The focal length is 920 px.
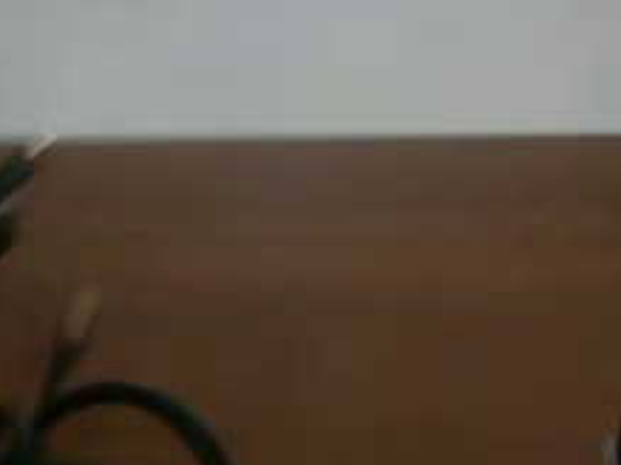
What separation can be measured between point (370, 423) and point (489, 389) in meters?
0.07

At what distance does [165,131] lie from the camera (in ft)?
2.39

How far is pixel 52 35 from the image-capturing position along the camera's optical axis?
2.216 ft

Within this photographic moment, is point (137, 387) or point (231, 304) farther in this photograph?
point (231, 304)

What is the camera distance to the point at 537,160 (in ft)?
2.17

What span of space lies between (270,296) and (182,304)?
5.8cm

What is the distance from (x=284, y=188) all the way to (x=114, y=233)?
0.413 feet

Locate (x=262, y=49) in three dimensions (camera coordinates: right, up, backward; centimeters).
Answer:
(-3.5, 13.4, -65.9)

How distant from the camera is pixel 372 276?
0.60 m

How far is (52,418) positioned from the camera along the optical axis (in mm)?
551

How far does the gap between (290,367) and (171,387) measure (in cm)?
7.1

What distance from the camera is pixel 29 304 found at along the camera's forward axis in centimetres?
62.2

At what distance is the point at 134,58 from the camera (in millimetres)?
680

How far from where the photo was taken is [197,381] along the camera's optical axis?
1.835 ft

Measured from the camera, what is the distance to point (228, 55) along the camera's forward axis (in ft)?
2.19

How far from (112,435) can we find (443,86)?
0.33 m

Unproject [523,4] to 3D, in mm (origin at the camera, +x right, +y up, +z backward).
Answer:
(142, 153, -604)

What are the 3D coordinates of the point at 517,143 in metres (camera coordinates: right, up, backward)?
(0.152, 0.067, -0.678)

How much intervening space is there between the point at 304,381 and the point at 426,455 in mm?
85
